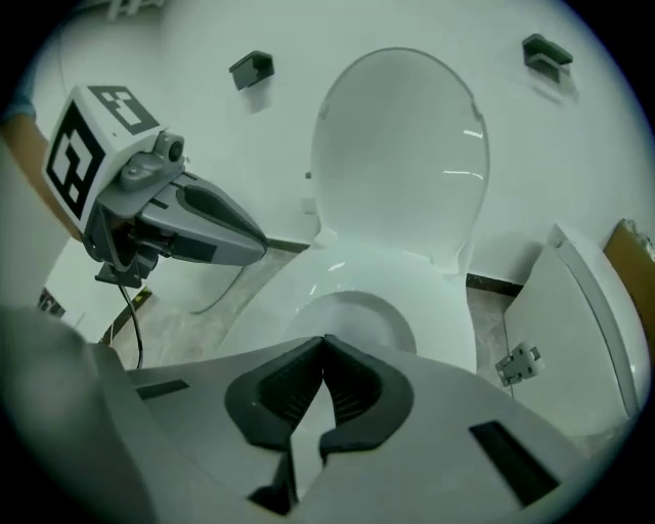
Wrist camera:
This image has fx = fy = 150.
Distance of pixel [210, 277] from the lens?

80.3 centimetres.

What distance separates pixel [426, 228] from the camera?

Around 28.0 centimetres.

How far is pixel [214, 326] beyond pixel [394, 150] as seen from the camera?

39.1 centimetres farther.

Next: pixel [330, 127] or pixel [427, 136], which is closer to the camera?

Pixel [427, 136] is closest.

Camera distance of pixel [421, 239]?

It's 28.9 centimetres away.

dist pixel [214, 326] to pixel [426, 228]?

93.7 centimetres or so.

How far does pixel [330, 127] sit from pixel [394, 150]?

The distance is about 14.9 centimetres.

